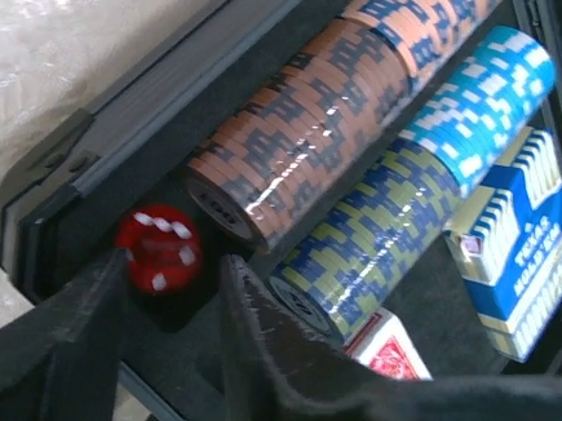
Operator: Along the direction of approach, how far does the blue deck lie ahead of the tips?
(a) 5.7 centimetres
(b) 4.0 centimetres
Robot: (a)
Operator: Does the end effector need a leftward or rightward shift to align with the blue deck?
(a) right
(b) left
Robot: (a)
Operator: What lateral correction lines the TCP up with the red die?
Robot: 0.3 centimetres left
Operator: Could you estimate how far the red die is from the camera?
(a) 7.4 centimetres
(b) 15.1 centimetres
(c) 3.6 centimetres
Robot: (b)
